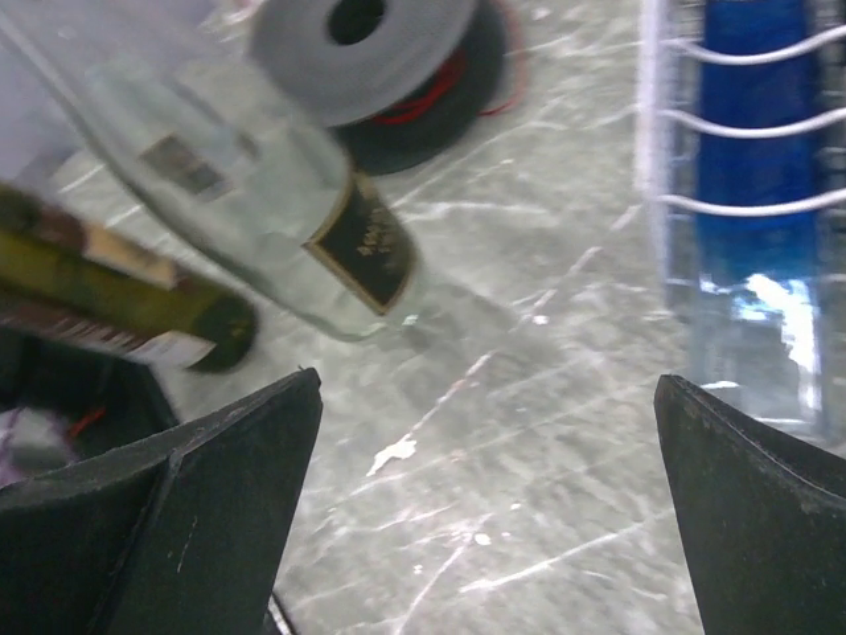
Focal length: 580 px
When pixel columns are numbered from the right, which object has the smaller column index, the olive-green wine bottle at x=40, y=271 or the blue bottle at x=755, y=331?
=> The blue bottle
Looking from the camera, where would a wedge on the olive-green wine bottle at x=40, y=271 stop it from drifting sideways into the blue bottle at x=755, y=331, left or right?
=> Right
